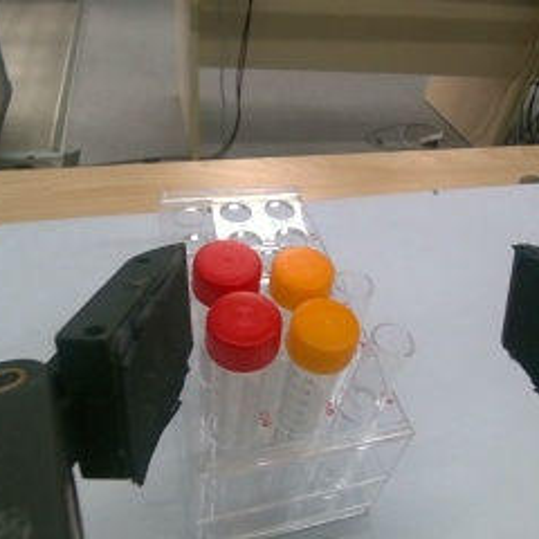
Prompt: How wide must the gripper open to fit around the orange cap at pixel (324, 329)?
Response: 2.0 cm

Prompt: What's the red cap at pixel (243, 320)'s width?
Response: 1.9 cm

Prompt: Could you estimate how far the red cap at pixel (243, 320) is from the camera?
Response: 13.2 cm

